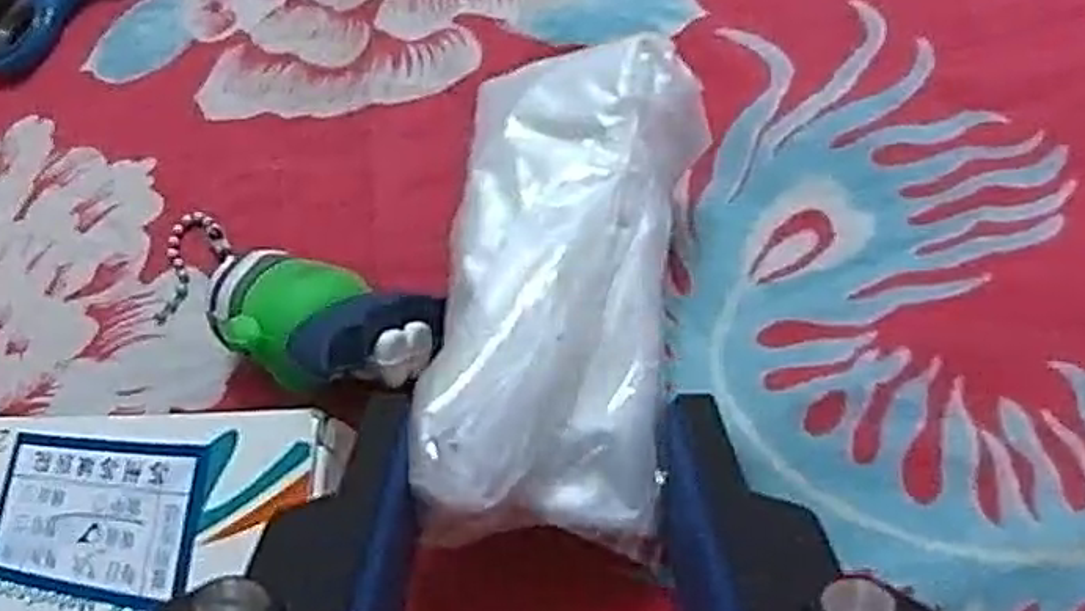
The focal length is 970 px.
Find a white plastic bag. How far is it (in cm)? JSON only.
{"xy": [536, 404], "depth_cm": 11.4}
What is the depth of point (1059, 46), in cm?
14.7
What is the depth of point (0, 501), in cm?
14.5
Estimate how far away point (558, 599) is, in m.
0.13
